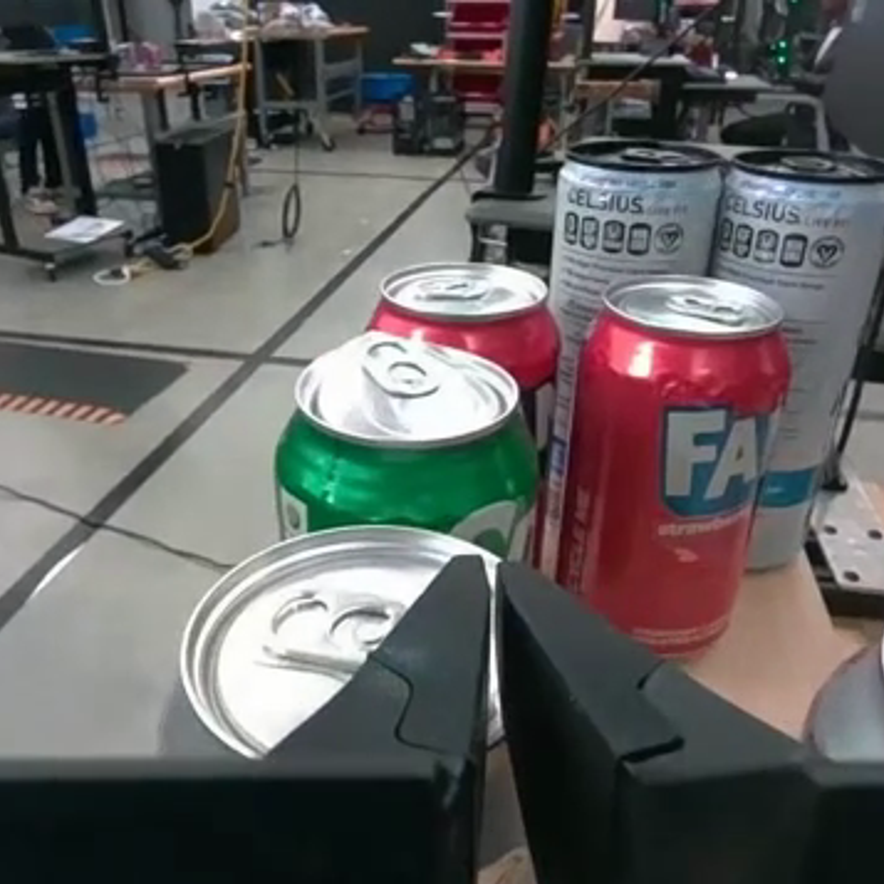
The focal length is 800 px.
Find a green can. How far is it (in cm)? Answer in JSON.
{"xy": [412, 446], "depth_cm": 16.7}
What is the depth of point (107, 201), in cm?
444.3
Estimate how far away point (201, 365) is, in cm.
290.4
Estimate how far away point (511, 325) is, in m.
0.24
